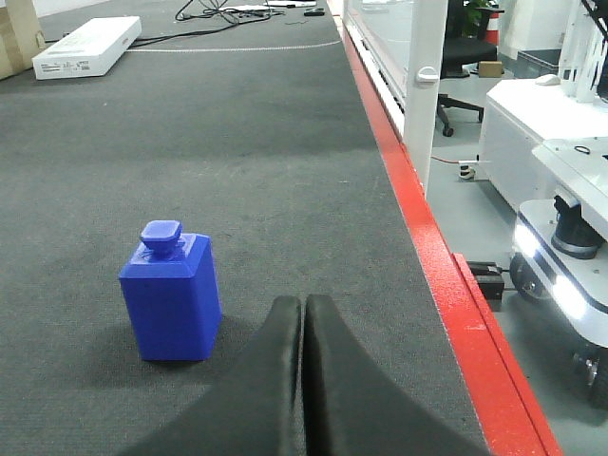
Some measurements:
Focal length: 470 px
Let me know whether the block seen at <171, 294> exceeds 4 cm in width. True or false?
True
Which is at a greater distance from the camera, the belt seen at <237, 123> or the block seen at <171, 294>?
The belt is the more distant one.
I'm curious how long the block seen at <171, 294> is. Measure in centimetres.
I'd say 9.1 cm.
